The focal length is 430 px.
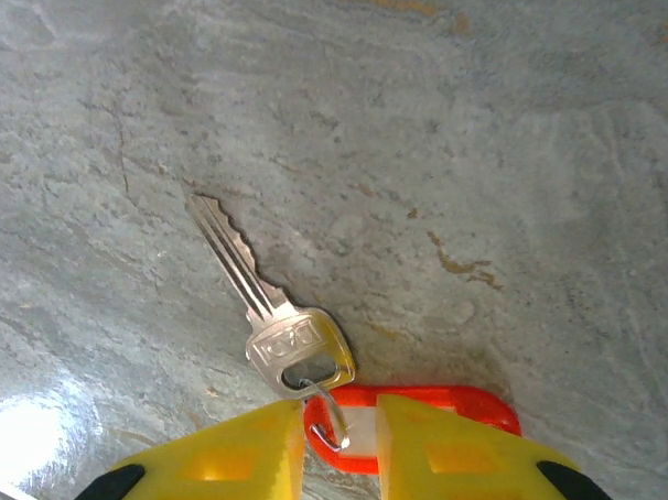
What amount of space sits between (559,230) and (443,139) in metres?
0.024

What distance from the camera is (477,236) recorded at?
0.075m

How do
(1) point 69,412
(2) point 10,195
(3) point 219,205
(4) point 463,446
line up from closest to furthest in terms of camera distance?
(4) point 463,446, (3) point 219,205, (2) point 10,195, (1) point 69,412

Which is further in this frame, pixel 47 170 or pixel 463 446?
pixel 47 170

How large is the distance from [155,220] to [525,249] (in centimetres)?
8.0

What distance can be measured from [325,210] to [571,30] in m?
0.049

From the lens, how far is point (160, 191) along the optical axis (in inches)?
3.83

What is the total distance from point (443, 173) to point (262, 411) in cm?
5.6

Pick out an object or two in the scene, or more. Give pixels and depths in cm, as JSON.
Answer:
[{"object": "red oblong tag", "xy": [466, 406], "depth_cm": 8.5}, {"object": "keys", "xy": [270, 321], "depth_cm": 9.8}]

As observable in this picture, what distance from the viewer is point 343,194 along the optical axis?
8.2 cm

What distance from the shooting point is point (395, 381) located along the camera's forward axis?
0.304ft

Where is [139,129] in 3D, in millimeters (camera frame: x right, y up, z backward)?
(-42, 26, -93)

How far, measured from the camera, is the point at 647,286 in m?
0.068

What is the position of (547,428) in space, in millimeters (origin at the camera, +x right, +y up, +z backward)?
(42, -35, -84)

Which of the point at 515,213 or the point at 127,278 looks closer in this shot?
the point at 515,213

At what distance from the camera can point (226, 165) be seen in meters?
0.089

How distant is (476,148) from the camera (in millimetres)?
70

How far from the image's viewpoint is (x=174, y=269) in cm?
10.4
